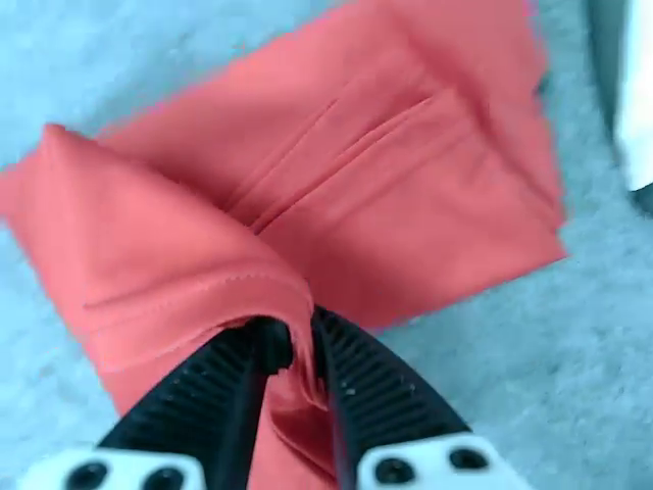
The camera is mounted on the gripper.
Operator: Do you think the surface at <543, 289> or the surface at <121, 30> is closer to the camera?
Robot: The surface at <121, 30> is nearer the lens.
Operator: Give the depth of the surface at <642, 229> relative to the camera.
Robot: Approximately 8.2 in.
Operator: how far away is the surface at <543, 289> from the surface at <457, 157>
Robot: ~3.1 in
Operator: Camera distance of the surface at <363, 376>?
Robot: Its depth is about 3.8 in.
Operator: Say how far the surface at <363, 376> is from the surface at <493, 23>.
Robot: About 5.8 in, straight-line.
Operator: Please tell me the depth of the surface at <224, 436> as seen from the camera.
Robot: Maybe 3.3 in.
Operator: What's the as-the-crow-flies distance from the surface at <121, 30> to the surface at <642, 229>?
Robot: Somewhere around 9.3 in.
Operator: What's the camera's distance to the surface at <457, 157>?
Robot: Roughly 7.1 in from the viewpoint.
